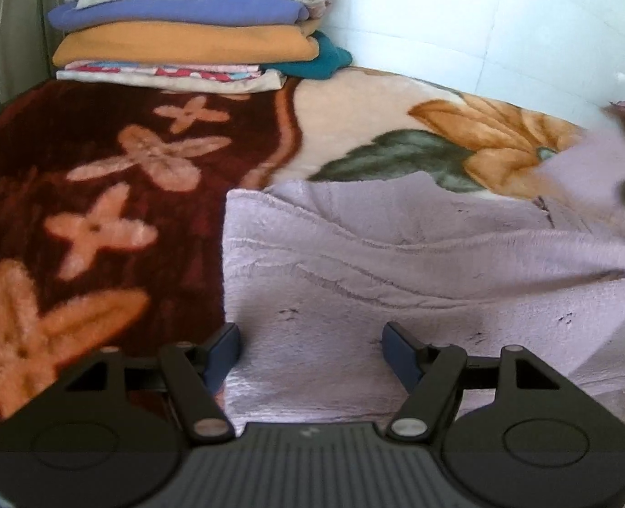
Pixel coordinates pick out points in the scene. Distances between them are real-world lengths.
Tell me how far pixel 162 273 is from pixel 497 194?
0.33 metres

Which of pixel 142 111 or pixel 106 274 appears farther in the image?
pixel 142 111

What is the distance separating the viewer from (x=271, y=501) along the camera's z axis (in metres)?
0.04

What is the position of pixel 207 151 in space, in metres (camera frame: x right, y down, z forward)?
(-0.113, -0.110, 0.340)

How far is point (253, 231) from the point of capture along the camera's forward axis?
20.6 cm

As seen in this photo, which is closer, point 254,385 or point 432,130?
point 254,385

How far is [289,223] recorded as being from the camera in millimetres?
216

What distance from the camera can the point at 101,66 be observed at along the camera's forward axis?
1.325 feet

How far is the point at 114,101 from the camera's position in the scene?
0.37 metres

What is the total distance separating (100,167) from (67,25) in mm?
371

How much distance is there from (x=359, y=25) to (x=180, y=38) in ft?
1.30

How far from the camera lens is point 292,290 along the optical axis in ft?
0.54

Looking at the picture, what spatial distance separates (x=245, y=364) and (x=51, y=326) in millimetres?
130

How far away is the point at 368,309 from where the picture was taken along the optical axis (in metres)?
0.16

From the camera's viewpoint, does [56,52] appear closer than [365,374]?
No

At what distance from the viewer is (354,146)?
1.283 ft

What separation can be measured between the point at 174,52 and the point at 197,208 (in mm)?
323

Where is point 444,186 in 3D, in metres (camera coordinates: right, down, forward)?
(0.144, -0.074, 0.345)

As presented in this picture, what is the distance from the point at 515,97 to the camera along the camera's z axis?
669mm

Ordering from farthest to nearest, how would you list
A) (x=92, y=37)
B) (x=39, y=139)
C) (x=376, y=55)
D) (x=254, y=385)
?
(x=376, y=55) → (x=92, y=37) → (x=39, y=139) → (x=254, y=385)

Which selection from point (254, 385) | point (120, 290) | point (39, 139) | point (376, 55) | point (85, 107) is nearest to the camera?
point (254, 385)

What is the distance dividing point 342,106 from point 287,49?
11.5cm

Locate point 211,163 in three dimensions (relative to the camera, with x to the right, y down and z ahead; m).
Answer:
(-0.099, -0.089, 0.313)
